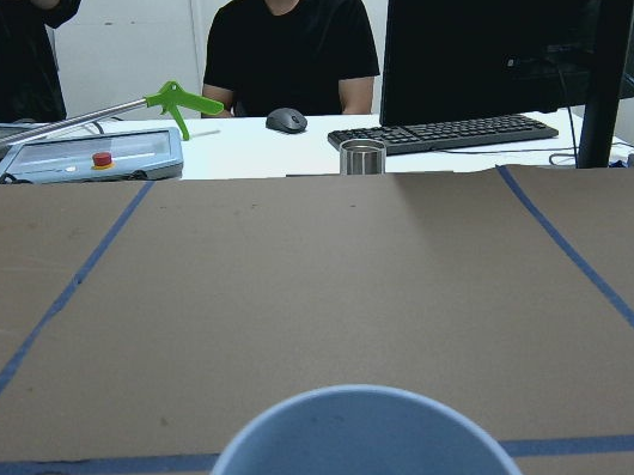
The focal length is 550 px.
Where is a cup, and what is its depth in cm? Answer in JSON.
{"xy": [361, 154], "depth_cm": 66.3}
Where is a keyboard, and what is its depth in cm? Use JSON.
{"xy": [428, 136], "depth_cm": 107.1}
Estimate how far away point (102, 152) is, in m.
0.975
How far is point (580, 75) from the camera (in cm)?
76.5
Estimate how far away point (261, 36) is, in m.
1.483
